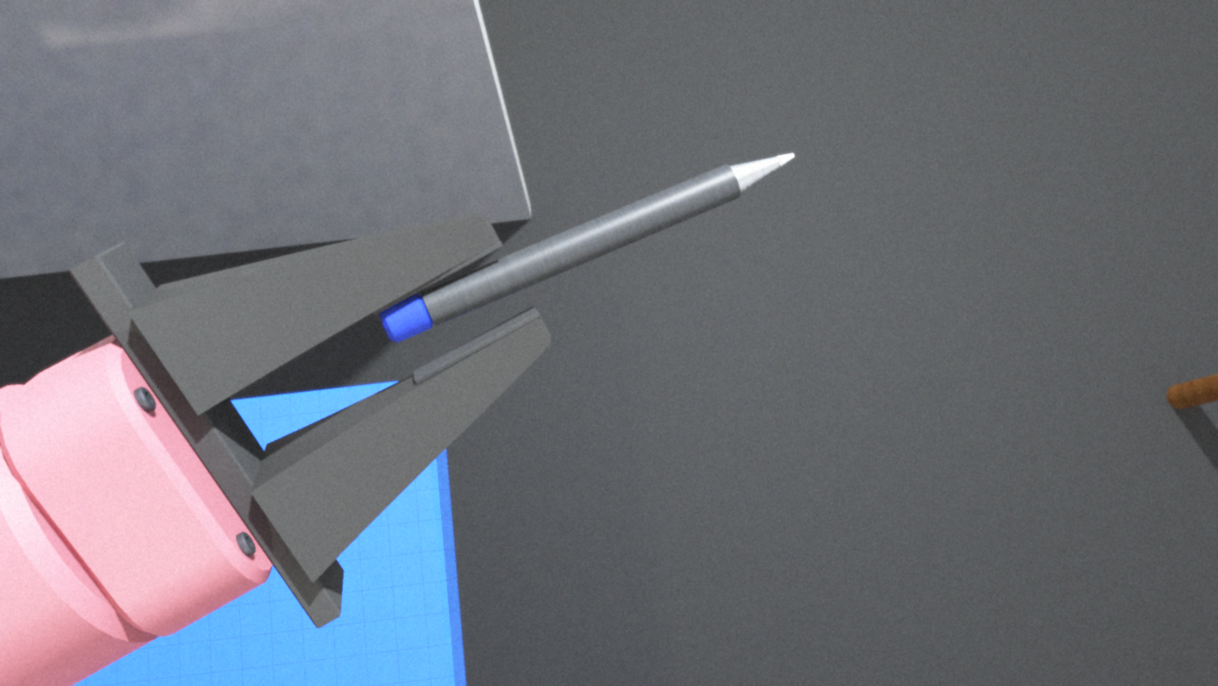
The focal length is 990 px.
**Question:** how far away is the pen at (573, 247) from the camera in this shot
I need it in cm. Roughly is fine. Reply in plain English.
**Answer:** Depth: 21 cm.

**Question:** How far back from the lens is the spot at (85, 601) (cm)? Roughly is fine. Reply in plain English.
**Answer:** Close to 18 cm.

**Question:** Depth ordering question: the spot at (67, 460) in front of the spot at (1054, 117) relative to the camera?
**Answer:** Yes

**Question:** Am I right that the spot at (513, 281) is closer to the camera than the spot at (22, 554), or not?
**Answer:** No

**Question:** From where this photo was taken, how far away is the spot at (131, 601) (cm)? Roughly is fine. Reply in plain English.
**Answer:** Roughly 18 cm.

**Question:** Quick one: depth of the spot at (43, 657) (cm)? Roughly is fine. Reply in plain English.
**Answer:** 18 cm, roughly.

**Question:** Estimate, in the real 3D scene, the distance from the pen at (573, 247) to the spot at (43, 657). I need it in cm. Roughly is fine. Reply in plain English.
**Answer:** Somewhere around 13 cm.

